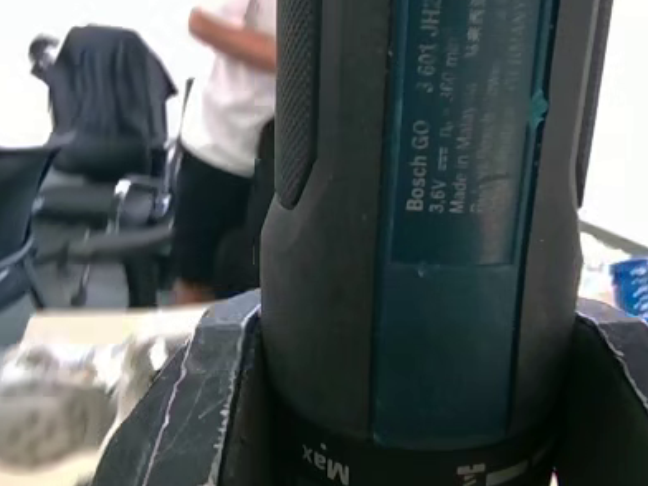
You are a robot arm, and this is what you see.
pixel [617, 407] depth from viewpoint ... 6.5 cm
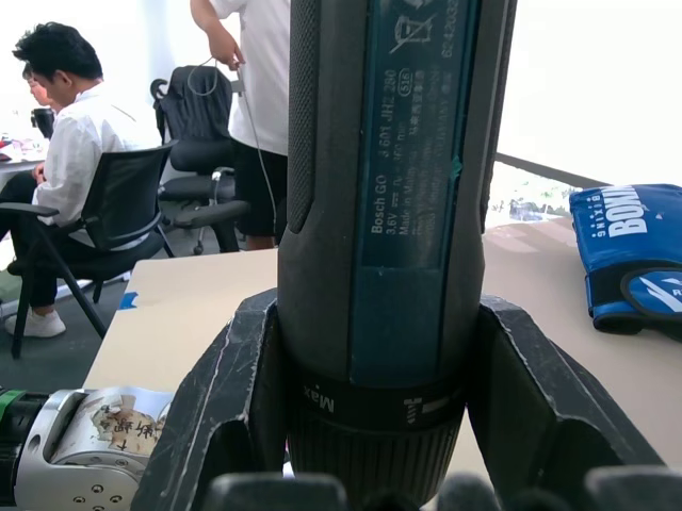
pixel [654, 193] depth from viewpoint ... 54.3 cm
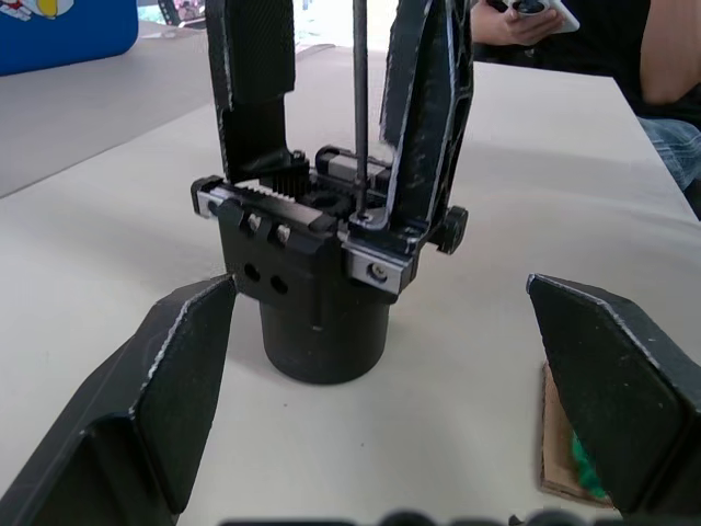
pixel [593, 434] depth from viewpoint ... 7.7 cm
